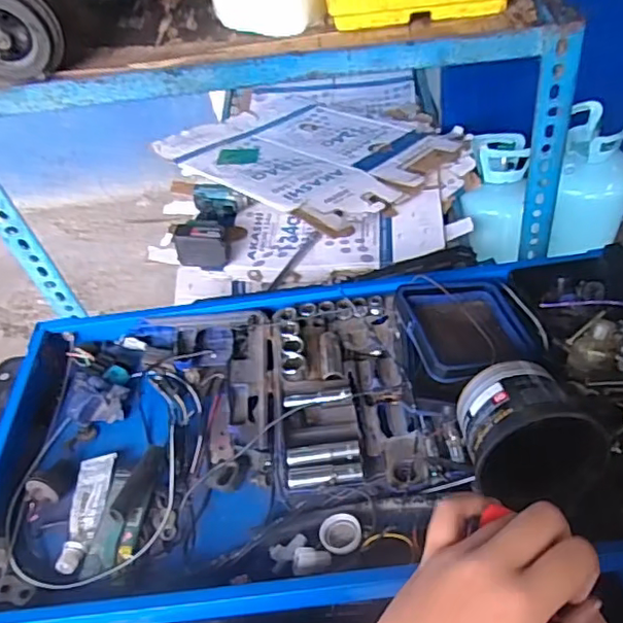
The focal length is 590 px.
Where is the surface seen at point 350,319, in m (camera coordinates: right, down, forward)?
(0.044, 0.014, 0.631)

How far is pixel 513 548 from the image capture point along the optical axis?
0.26 metres

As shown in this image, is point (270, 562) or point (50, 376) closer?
point (270, 562)

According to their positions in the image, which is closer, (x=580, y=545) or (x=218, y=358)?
(x=580, y=545)

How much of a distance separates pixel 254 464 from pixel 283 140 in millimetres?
1230

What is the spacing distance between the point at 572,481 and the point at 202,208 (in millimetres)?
1161

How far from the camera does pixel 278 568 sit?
0.45m

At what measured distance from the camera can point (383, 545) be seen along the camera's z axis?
447 mm

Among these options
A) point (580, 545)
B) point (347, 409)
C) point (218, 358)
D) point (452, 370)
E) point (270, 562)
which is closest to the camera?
point (580, 545)

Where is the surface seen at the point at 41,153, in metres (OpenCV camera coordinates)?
(-0.908, -0.499, 2.282)

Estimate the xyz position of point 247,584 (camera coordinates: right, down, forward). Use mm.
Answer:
(-50, 215, 434)

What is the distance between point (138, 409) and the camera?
0.61 metres

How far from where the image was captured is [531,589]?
239 millimetres

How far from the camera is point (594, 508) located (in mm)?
425

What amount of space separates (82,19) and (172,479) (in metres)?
0.48

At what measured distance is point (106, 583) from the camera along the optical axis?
472mm

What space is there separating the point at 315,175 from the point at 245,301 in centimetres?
83.8

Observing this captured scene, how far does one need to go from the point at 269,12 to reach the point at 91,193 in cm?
183.8

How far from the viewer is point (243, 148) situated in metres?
1.60

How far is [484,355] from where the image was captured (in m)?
0.53

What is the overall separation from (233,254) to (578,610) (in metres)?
1.18

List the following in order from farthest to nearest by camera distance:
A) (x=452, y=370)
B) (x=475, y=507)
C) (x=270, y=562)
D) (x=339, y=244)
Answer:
1. (x=339, y=244)
2. (x=452, y=370)
3. (x=270, y=562)
4. (x=475, y=507)

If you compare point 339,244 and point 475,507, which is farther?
point 339,244
